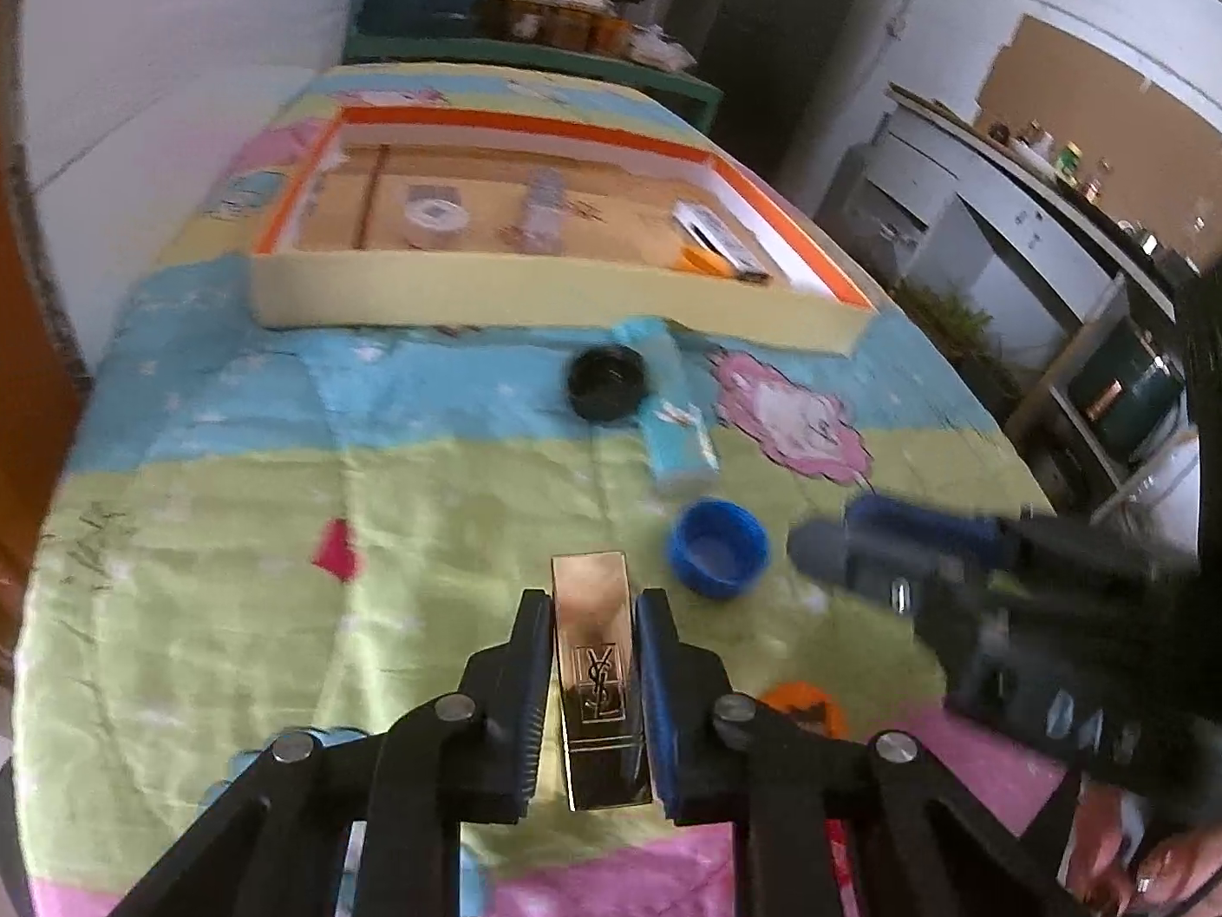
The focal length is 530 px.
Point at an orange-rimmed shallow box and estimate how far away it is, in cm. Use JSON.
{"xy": [335, 262], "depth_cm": 16.2}
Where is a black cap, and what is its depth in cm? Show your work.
Position in the image: (604, 376)
Opposite edges: (567, 383), (646, 383)
Apparent span = 646 - 567 = 79 px
True span: about 2.8 cm
Depth = focal length * true span / apparent span = 530 * 2.8 / 79 = 18.8 cm
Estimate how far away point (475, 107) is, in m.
0.428
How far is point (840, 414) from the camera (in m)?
0.235
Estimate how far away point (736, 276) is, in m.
0.279
